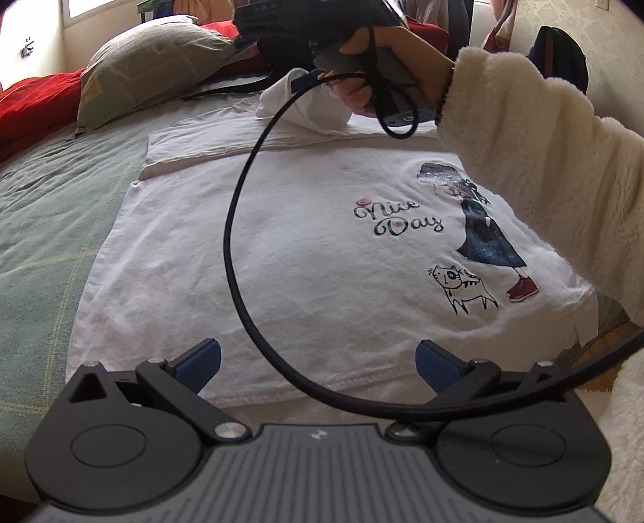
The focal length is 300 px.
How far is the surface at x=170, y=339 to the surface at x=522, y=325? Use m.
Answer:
0.246 meters
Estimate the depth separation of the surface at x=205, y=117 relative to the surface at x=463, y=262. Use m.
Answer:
0.199 meters
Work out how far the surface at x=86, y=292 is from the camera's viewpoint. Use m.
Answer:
0.179 meters
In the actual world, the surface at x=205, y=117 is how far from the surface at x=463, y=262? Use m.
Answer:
0.436 meters
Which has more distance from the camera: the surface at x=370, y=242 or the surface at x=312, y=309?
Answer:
the surface at x=370, y=242
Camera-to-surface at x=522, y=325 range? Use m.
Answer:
0.187 meters
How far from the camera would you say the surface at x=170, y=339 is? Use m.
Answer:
0.164 meters
